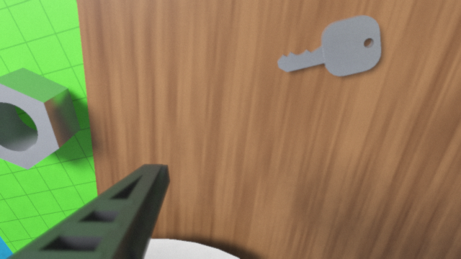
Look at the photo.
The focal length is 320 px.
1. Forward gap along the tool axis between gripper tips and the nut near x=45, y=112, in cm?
Looks like 5.3 cm.
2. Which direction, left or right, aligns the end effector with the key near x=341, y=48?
Right, judging by the image.
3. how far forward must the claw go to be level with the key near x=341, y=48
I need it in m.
Approximately 0.065 m.
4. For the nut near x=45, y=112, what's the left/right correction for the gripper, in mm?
Best guess: 106 mm left.
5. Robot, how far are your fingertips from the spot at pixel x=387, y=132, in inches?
About 3.3 in.
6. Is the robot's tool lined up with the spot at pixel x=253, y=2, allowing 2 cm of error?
no
